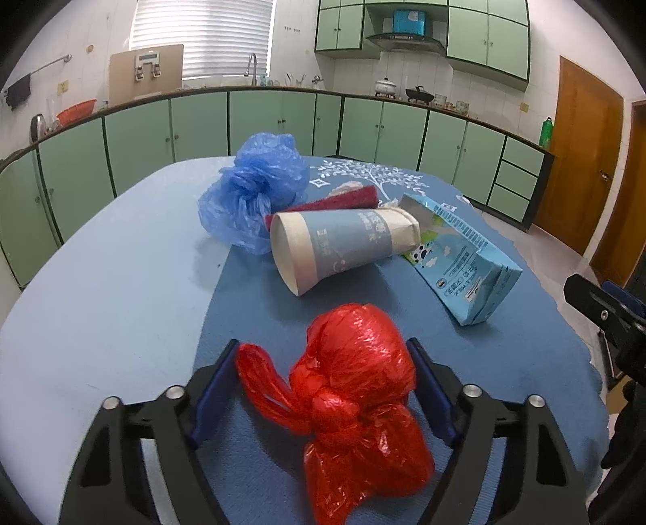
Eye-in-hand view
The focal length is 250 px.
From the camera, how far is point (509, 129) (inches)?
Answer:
around 62.8 inches
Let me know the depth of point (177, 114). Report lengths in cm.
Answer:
around 107.5 centimetres
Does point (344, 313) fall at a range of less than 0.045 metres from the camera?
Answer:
no
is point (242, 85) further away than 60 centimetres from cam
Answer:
yes
